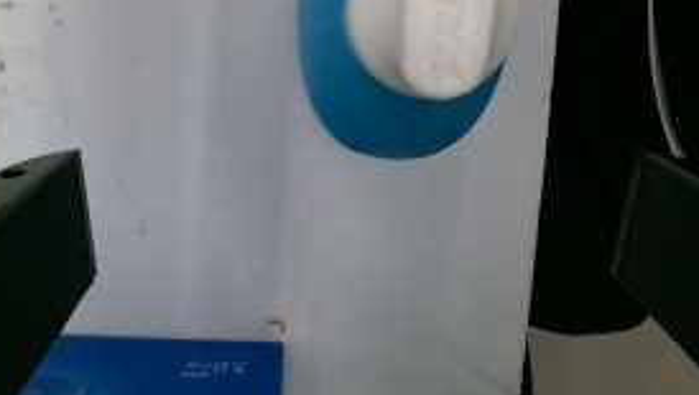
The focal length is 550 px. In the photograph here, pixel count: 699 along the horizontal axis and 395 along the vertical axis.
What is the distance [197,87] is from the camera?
0.283m

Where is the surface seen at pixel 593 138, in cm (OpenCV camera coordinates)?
(16.9, -4.2, 39.9)

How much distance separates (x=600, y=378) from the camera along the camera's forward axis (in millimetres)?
941

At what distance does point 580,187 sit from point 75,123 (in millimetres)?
332

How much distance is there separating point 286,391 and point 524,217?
6.65 inches

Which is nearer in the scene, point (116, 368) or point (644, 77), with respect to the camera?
point (116, 368)

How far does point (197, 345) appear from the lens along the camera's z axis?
1.009 ft

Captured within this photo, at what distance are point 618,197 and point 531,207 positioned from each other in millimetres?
122

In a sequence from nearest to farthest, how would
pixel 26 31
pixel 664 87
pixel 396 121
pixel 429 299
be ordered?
pixel 396 121 → pixel 26 31 → pixel 429 299 → pixel 664 87

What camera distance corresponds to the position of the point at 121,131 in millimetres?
284

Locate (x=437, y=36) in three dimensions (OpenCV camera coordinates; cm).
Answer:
(1.5, -2.8, 9.7)

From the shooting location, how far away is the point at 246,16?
27.6 centimetres

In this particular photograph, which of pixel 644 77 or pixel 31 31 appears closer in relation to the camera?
pixel 31 31

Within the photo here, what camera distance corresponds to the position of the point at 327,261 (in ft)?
1.028

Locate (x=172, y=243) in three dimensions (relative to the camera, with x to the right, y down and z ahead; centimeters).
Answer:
(-9.9, 2.5, 30.2)

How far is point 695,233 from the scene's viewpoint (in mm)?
87

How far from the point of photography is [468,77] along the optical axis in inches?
3.88

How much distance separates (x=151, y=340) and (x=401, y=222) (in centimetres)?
15.6

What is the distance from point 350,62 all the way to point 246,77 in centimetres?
17.5

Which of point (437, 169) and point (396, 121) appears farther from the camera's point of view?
point (437, 169)

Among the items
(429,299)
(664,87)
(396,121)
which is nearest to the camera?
(396,121)

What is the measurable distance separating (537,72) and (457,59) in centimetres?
22.1

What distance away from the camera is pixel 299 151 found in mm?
296
